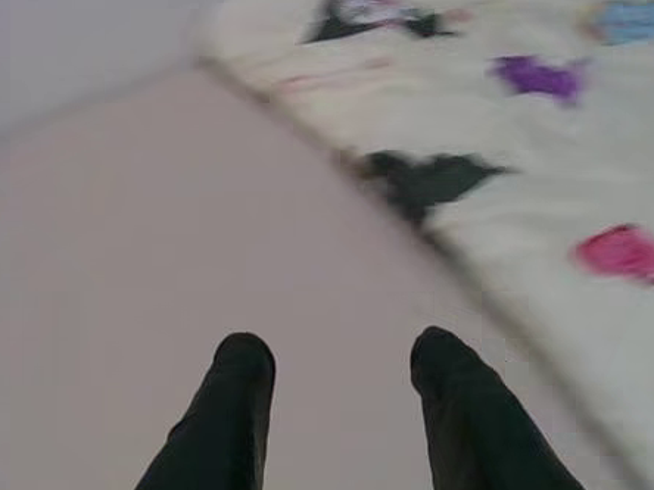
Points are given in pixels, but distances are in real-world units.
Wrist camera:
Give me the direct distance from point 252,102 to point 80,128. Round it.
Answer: The distance from point 252,102 to point 80,128 is 10 inches.
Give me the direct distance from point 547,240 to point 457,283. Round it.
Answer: The distance from point 547,240 to point 457,283 is 3 inches.
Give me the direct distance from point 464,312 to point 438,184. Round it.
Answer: The distance from point 464,312 to point 438,184 is 5 inches.
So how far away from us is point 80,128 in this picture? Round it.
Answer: Looking through the camera, point 80,128 is about 32 inches away.
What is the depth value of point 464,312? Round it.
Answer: Point 464,312 appears at a camera distance of 20 inches.
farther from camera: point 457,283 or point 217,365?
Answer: Comparing point 457,283 with point 217,365, the object at greater depth is point 457,283.
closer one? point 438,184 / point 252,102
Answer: Checking point 438,184 against point 252,102, the one with less depth is point 438,184.
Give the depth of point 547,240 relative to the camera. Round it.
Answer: The picture puts point 547,240 at a depth of 20 inches.
